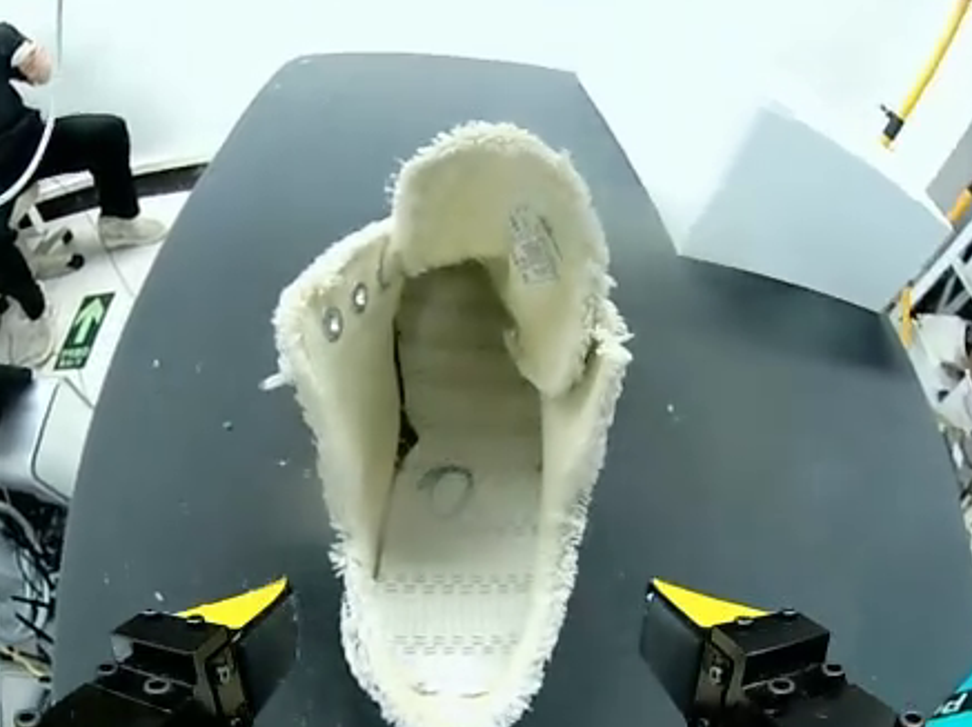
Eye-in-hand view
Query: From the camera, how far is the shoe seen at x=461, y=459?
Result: 202 mm
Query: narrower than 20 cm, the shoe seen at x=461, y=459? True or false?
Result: True
